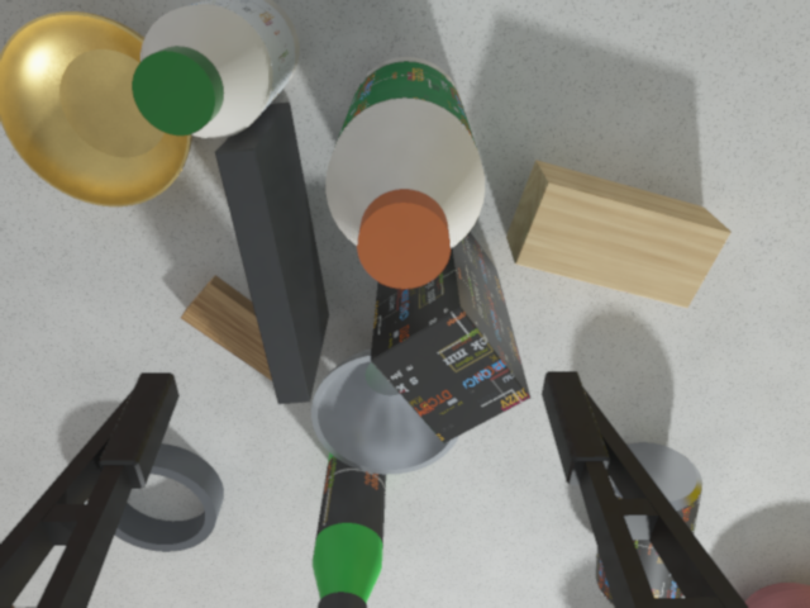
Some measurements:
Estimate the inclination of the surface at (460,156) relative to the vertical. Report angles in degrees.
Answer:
27 degrees.
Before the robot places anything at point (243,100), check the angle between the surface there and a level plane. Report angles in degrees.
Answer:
62 degrees.
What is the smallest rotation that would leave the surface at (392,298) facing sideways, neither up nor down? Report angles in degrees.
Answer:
0 degrees.
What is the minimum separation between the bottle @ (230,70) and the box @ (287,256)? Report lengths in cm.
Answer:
0.4 cm.
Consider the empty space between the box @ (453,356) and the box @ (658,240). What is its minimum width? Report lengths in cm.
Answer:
1.6 cm.
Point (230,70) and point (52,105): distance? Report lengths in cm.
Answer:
16.7 cm.
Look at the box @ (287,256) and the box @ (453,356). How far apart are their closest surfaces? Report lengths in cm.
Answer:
4.1 cm.
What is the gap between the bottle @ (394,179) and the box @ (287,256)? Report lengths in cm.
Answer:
3.3 cm.
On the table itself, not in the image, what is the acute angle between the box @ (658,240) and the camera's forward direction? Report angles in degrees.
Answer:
75 degrees.
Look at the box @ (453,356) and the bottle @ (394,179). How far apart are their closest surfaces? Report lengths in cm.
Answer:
2.2 cm.
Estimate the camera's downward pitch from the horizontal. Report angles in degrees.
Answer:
60 degrees.
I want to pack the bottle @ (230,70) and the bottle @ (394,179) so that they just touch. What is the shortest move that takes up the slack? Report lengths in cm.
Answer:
3.4 cm.
